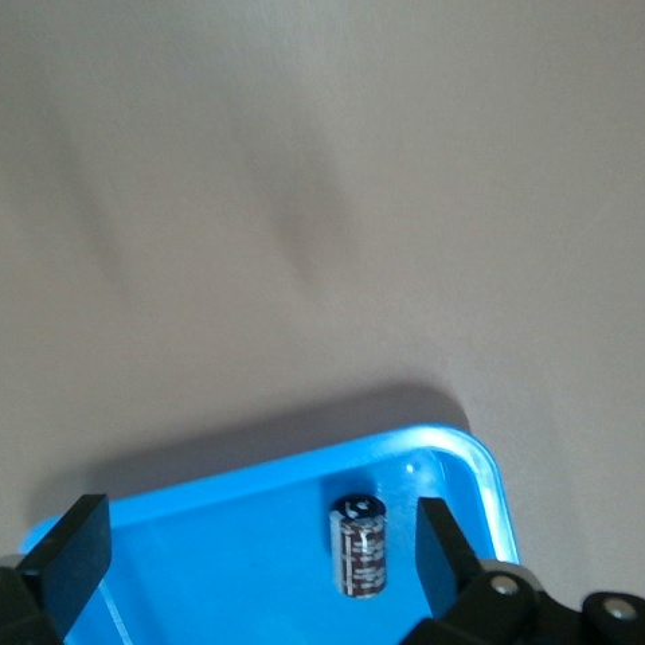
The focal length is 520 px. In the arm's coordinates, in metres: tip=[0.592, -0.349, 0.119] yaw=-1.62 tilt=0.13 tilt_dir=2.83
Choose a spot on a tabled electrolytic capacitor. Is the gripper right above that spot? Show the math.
Tabled electrolytic capacitor: pixel (359, 516)
Where the gripper would land: (284, 394)
Gap right in the image ≈ 0.039 m
Gap up in the image ≈ -0.060 m
Image right, in the arm's axes = (cos(yaw), sin(yaw)) = (cos(-1.62), sin(-1.62)) = (-0.049, -0.999)
Image up, in the arm's axes = (-sin(yaw), cos(yaw)) = (0.999, -0.049)
Move = gap right × image right + gap up × image up = 0.039 × (-0.049, -0.999) + (-0.060) × (0.999, -0.049) = (-0.062, -0.036) m
Target = tip + move = (0.592, -0.349) + (-0.062, -0.036) = (0.530, -0.385) m
Distance to move = √((-0.062)² + (-0.036)²) = 0.072 m
Lined up (within 0.02 m)? 0.072 ≥ 0.02, so no
